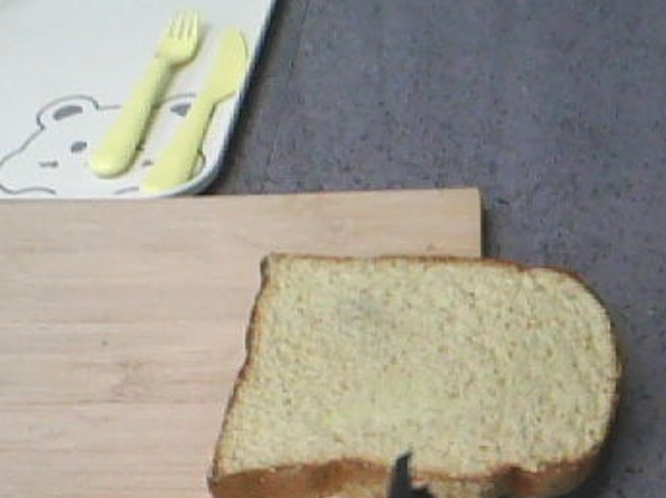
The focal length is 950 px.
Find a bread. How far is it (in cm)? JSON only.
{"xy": [471, 363], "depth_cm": 35.0}
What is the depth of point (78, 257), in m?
0.438
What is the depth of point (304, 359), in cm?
36.0
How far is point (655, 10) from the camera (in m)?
0.569
